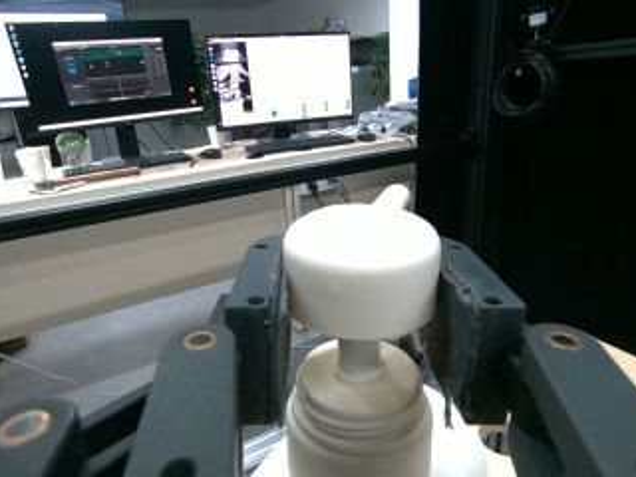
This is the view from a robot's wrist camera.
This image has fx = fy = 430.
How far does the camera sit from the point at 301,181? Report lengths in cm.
107.9 centimetres
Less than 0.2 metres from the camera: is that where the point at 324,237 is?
yes
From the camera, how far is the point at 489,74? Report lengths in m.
1.243 metres
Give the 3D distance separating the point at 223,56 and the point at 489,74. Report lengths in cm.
98.5 centimetres
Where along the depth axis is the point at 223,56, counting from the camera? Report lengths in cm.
166.2 centimetres
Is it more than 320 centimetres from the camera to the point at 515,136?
no
